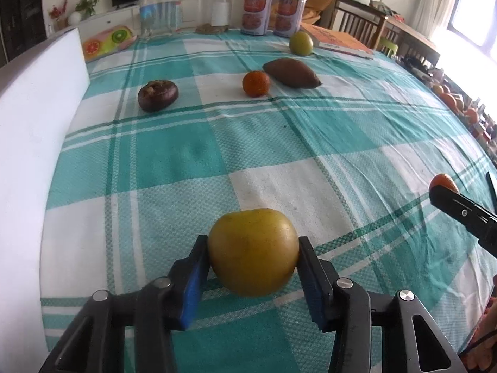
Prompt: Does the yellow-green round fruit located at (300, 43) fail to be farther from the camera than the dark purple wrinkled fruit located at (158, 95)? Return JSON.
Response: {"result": "no"}

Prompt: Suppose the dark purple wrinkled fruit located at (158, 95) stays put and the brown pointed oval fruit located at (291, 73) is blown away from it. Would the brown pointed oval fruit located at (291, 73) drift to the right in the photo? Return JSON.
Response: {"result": "yes"}

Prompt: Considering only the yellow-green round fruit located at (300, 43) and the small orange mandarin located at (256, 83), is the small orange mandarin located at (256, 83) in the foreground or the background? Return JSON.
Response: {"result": "the foreground"}

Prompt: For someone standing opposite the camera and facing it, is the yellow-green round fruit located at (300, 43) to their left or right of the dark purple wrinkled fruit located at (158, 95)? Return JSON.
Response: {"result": "left"}

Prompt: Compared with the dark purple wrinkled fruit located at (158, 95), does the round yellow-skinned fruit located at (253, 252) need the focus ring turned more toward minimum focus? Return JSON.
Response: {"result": "yes"}

